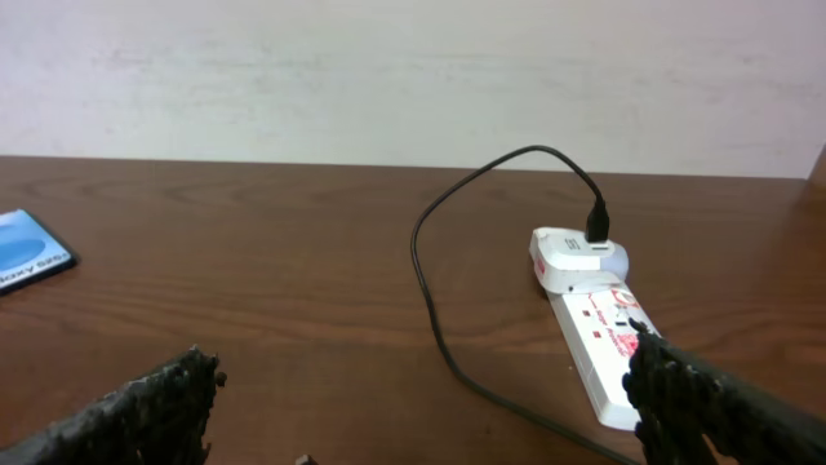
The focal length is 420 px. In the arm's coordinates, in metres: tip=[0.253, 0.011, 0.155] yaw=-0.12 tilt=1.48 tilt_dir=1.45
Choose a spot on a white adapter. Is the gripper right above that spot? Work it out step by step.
White adapter: pixel (581, 269)
Where the gripper would land: below the image
Error right in the image ≈ 0.136 m
Error up in the image ≈ 0.207 m
Image right, in the arm's axes = (cos(yaw), sin(yaw)) = (cos(-0.12), sin(-0.12)) = (0.993, -0.120)
Image up, in the arm's axes = (-sin(yaw), cos(yaw)) = (0.120, 0.993)
Move = error right × image right + error up × image up = 0.136 × (0.993, -0.120) + 0.207 × (0.120, 0.993) = (0.160, 0.189) m
New position = tip + move = (0.253, 0.011) + (0.160, 0.189) = (0.413, 0.200) m
Distance to move = √(0.160² + 0.189²) = 0.248 m
Lined up (within 0.02 m)? 0.248 ≥ 0.02, so no
